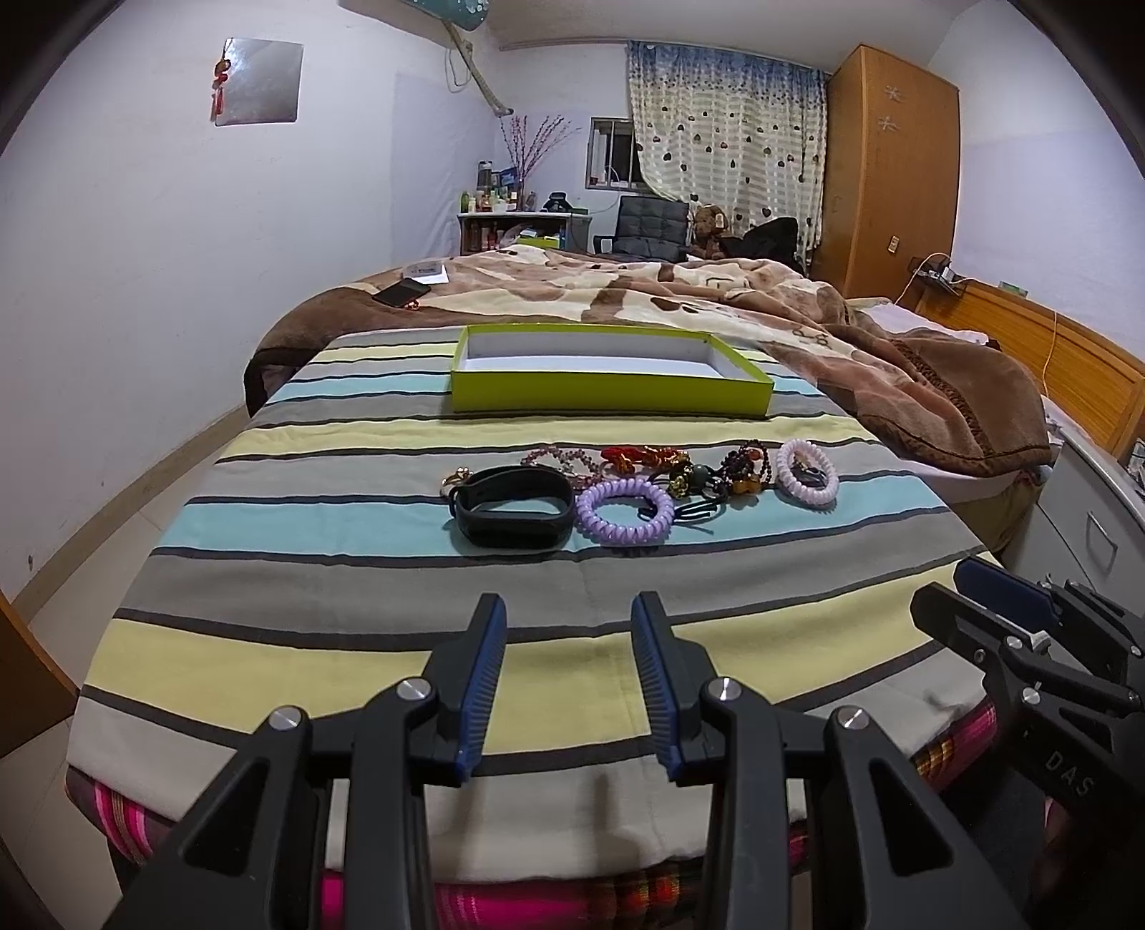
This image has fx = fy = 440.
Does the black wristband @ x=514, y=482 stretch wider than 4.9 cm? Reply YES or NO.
YES

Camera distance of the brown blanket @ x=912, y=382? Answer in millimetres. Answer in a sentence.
Seen from the camera, the brown blanket @ x=912, y=382 lies at a depth of 728 mm.

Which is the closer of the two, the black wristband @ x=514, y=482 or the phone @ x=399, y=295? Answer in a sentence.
Of the black wristband @ x=514, y=482 and the phone @ x=399, y=295, the shallower in depth is the black wristband.

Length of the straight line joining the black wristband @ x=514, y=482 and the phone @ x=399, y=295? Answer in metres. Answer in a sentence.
The phone @ x=399, y=295 lies at a distance from the black wristband @ x=514, y=482 of about 0.865 m.

